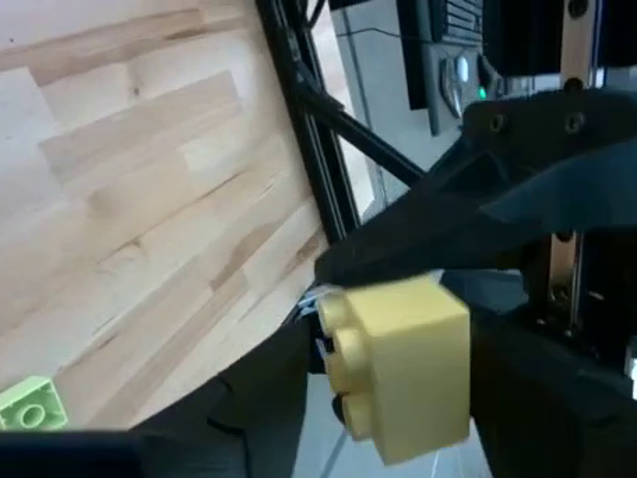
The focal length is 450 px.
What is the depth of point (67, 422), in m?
0.301
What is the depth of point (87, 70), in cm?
31.7
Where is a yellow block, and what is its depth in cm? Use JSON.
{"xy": [404, 365], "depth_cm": 8.3}
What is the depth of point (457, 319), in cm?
8.4
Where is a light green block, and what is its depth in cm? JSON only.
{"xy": [27, 407], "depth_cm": 26.1}
